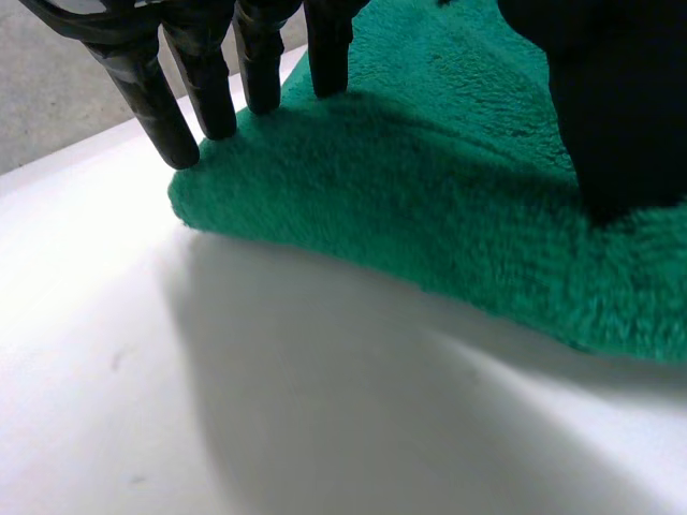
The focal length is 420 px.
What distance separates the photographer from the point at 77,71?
1.691ft

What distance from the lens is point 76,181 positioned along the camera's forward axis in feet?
1.465

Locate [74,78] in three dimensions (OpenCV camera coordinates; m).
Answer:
(-0.334, -0.226, 0.517)

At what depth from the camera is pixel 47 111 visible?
0.515 meters

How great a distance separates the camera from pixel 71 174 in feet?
1.518

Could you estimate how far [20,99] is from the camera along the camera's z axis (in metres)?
0.499

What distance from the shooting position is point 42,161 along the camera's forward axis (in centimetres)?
50.8

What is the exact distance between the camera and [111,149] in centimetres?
49.3

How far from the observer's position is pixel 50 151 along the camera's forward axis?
1.742 feet

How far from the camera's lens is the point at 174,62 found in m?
0.565
